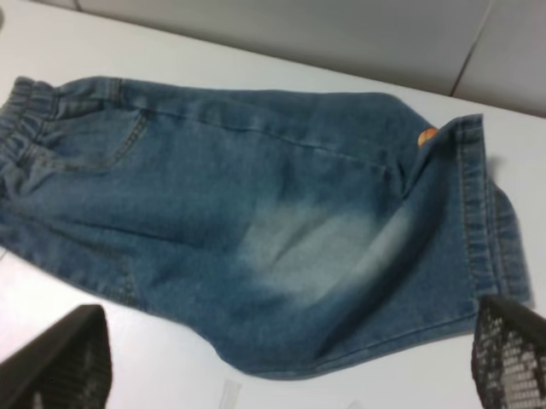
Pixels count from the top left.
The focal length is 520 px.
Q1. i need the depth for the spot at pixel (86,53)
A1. roughly 0.534 m

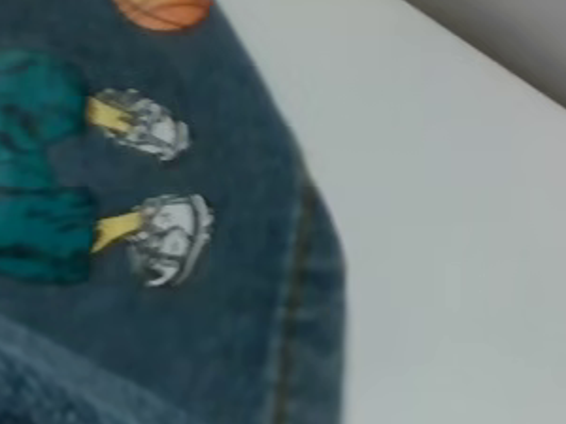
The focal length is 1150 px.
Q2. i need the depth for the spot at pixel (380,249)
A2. roughly 0.318 m

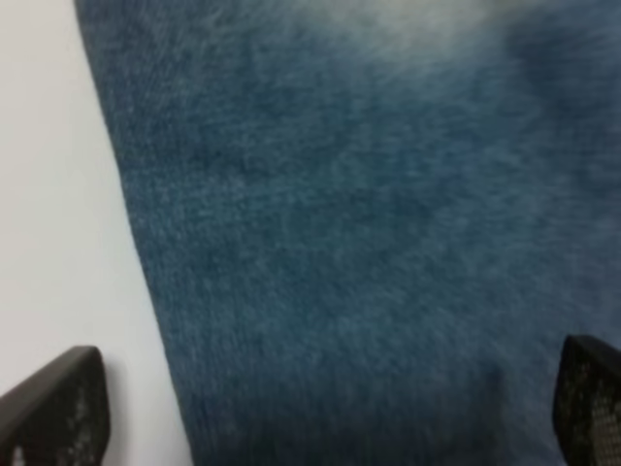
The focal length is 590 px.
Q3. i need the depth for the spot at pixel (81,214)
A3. roughly 0.131 m

